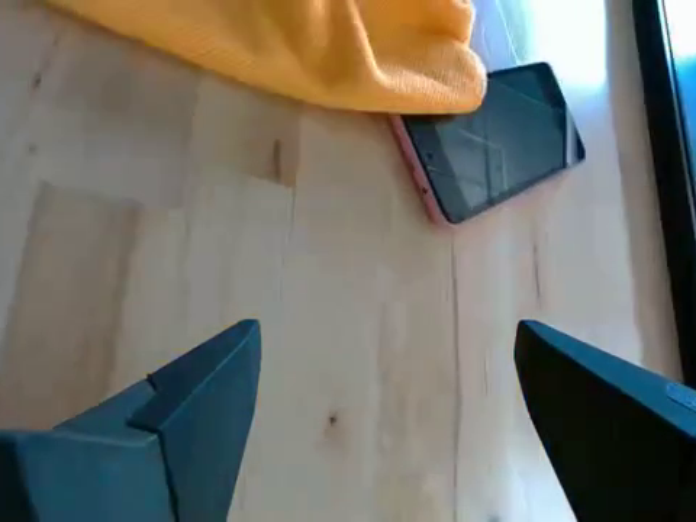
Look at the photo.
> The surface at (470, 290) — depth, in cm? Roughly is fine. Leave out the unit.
23
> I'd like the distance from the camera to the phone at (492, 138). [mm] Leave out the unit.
257
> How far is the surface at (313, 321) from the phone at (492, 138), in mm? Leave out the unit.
151
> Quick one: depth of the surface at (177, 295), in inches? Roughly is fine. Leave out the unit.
6
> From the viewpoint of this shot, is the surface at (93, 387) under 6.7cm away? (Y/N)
N
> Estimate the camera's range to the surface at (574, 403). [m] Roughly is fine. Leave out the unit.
0.08
